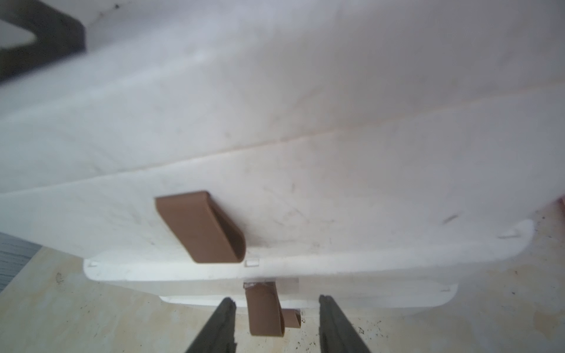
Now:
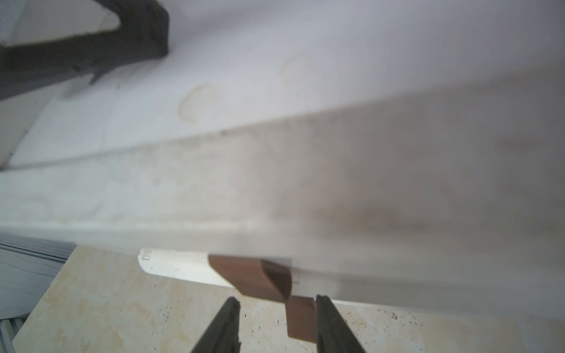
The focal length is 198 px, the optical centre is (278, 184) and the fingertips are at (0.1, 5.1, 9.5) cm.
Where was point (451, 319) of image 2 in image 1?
[413, 324]
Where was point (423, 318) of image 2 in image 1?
[388, 328]
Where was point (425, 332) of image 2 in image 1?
[392, 343]
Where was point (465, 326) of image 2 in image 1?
[426, 329]
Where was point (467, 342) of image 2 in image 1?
[430, 346]
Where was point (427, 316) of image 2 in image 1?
[391, 325]
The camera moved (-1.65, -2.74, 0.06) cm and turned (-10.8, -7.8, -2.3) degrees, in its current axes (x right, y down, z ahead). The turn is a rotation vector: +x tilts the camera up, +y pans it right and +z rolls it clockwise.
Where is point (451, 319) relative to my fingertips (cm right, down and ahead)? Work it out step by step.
Same point in image 1: (413, 324)
Lens distortion: small
With the camera's turn undone = (413, 324) rotated by (10.8, 7.8, 2.3) degrees = (433, 290)
Disparity in y = 290 − 319 = -29 px
Pixels from centre = 290 − 184 = 106 px
Depth = (focal length × move down − pixels from centre × move ahead) / disparity = (198 × (-2.74) − 106 × 0.06) / (-29) = (-542.52 − 6.36) / (-29) = -548.88 / (-29) = 18.9 cm
Right of the camera ≈ 16.6 cm
Down from the camera ≈ 12.0 cm
Offset = (right, down, depth) − fingertips = (16.6, 12.0, 18.9) − (0.1, 5.1, 9.5) = (16.5, 6.9, 9.4) cm
Between the fingers? no
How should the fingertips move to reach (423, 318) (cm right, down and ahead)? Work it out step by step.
Same point in image 1: (388, 328)
Lens distortion: small
With the camera's turn undone = (388, 328) rotated by (10.8, 7.8, 2.3) degrees = (406, 291)
Disparity in y = 291 − 318 = -27 px
Pixels from centre = 291 − 184 = 107 px
Depth = (focal length × move down − pixels from centre × move ahead) / disparity = (198 × (-2.74) − 107 × 0.06) / (-27) = (-542.52 − 6.42) / (-27) = -548.94 / (-27) = 20.3 cm
Right of the camera ≈ 14.9 cm
Down from the camera ≈ 12.8 cm
Offset = (right, down, depth) − fingertips = (14.9, 12.8, 20.3) − (0.1, 5.1, 9.5) = (14.8, 7.7, 10.8) cm
Between the fingers? no
